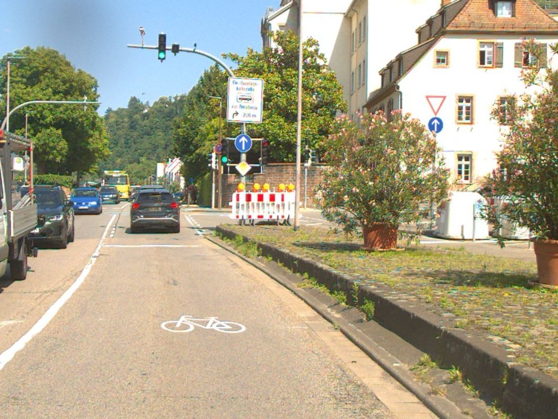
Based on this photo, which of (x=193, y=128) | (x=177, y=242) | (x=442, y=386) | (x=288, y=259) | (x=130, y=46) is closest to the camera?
(x=442, y=386)

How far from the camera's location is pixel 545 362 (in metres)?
5.74

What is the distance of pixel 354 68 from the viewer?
64927mm

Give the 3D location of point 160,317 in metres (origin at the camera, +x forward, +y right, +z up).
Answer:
(10.29, -1.45, -1.25)

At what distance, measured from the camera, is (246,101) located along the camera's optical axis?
29722 millimetres

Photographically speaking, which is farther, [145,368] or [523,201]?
[523,201]

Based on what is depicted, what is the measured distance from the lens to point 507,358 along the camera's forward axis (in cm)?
599

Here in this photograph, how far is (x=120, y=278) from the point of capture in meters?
15.2

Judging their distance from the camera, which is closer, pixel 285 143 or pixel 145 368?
pixel 145 368

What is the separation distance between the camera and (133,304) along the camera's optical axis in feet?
38.2

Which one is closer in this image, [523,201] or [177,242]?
[523,201]

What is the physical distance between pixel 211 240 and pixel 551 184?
16685 millimetres

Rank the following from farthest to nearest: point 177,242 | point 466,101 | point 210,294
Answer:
point 466,101
point 177,242
point 210,294

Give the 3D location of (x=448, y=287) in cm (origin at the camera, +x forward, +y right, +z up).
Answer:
(988, 194, -85)

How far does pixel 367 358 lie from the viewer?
799 centimetres

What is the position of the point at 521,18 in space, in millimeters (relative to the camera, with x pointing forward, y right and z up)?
(49782, 13981, 10526)

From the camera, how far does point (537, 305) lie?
8474 millimetres

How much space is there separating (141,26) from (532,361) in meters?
25.2

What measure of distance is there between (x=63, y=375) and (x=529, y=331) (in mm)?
3825

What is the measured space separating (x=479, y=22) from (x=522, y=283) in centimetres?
4124

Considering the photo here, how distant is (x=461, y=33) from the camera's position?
49.2m

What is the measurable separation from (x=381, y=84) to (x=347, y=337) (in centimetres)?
5245

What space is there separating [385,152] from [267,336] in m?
8.05
